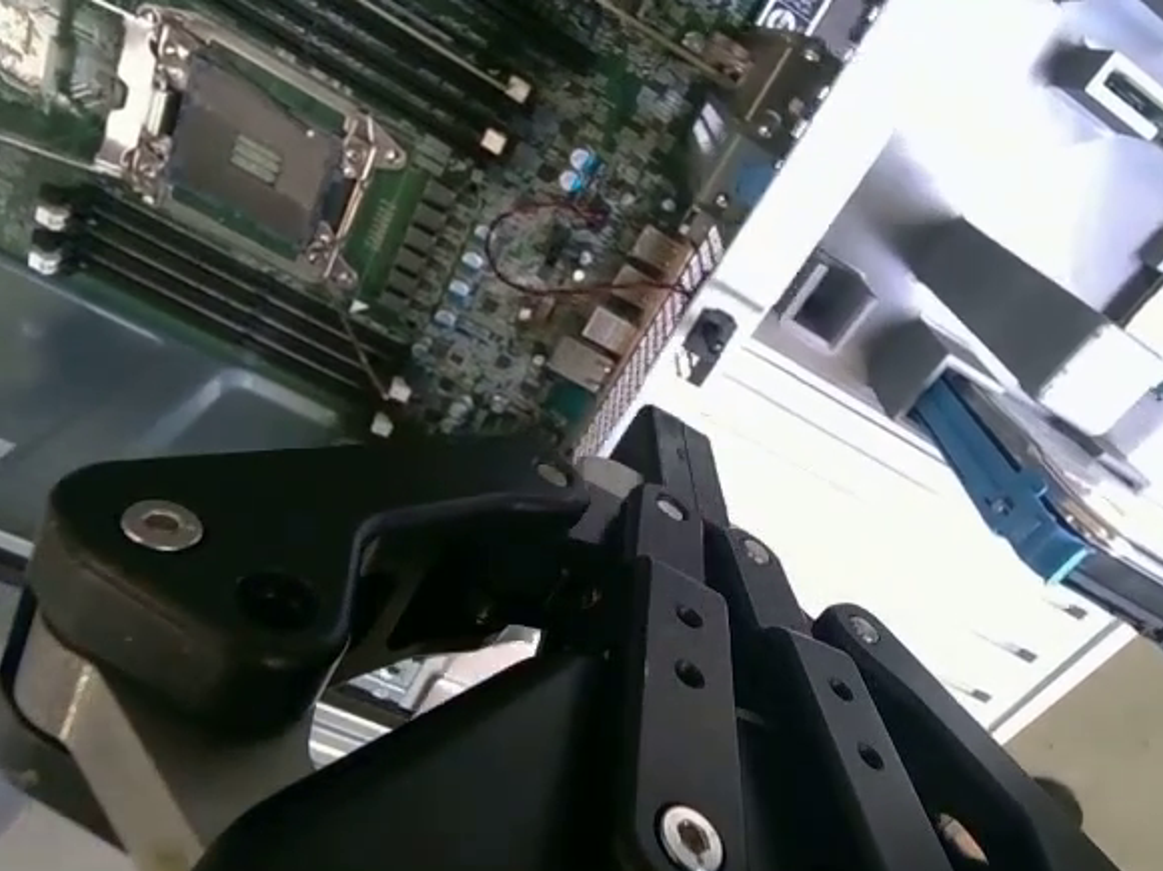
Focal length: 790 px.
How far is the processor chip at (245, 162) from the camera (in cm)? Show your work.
Physical size ≈ 5.2 cm
Opposite edges: (223, 216), (273, 100)
Apparent size = √((273 - 223)² + (216 - 100)²) = 126 px
Depth = focal length × physical size / apparent size = 790 × 5.2 / 126 = 32.6 cm
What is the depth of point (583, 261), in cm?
32.1
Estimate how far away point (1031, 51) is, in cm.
30.4
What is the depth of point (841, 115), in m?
0.17
